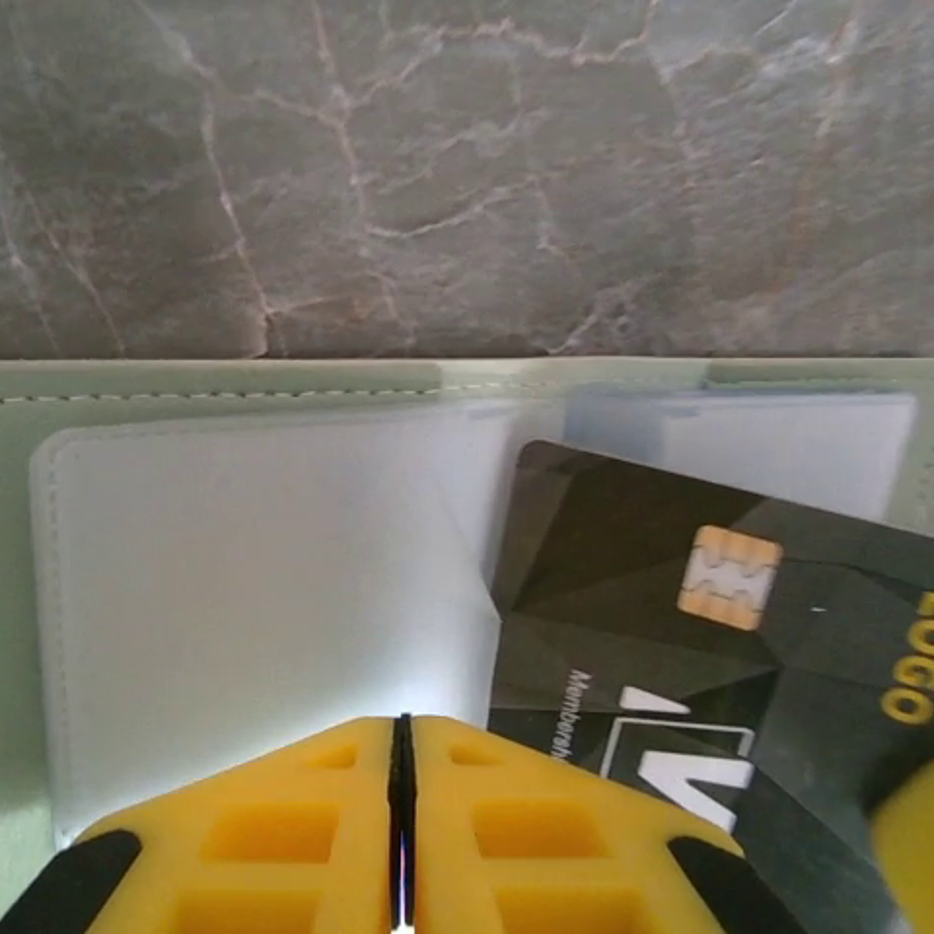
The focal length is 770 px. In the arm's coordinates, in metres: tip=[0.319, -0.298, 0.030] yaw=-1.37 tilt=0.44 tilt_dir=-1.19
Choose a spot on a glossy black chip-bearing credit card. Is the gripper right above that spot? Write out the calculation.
Glossy black chip-bearing credit card: pixel (654, 623)
Where the gripper would land: (358, 687)
Offset right in the picture ≈ 0.032 m
Offset up in the picture ≈ 0.013 m
Picture right, in the arm's axes = (cos(yaw), sin(yaw)) = (cos(-1.37), sin(-1.37)) = (0.199, -0.980)
Picture up, in the arm's axes = (-sin(yaw), cos(yaw)) = (0.980, 0.199)
Move = offset right × picture right + offset up × picture up = 0.032 × (0.199, -0.980) + 0.013 × (0.980, 0.199) = (0.019, -0.029) m
New position = tip + move = (0.319, -0.298) + (0.019, -0.029) = (0.338, -0.327) m
Distance to move = √(0.019² + (-0.029)²) = 0.035 m
Lined up (within 0.02 m)? 0.035 ≥ 0.02, so no
